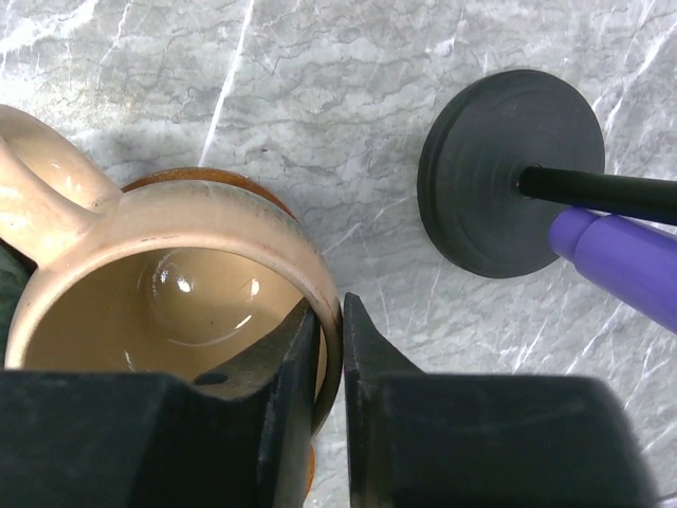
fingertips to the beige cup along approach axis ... 1.9 cm
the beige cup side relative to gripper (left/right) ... left
